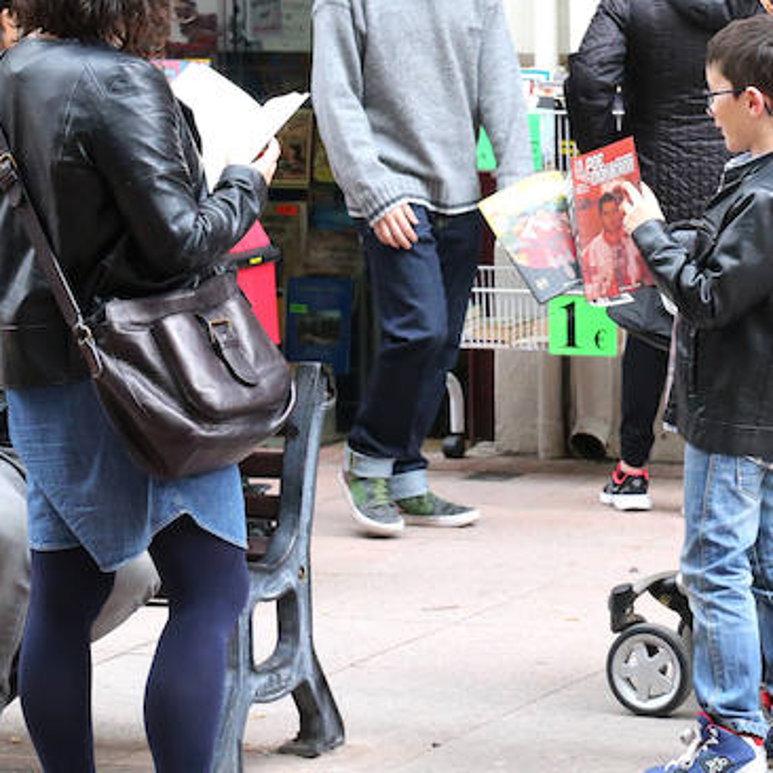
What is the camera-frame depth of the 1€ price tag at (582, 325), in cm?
833.6
